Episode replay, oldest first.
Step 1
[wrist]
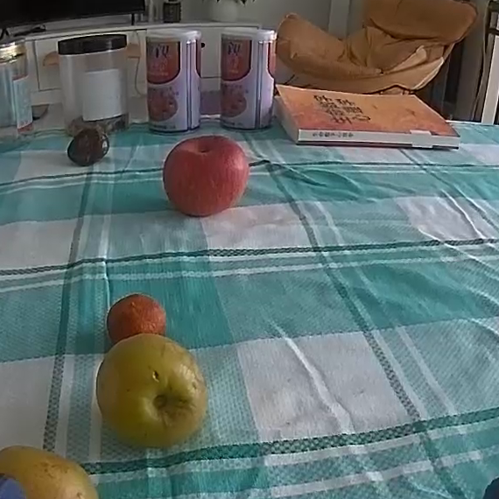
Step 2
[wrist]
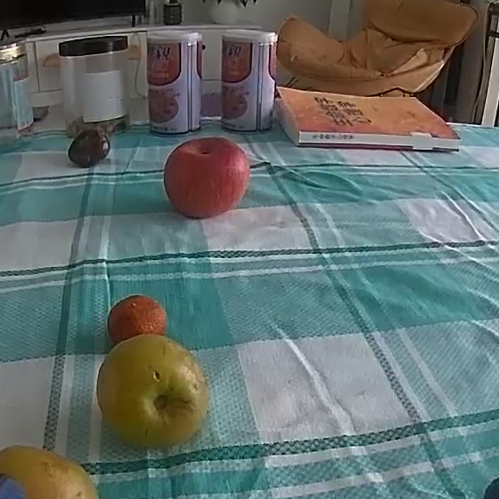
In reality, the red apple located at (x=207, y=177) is 6.7 cm wide.
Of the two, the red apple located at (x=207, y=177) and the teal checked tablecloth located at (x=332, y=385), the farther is the red apple.
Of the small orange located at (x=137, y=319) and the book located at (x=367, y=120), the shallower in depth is the small orange.
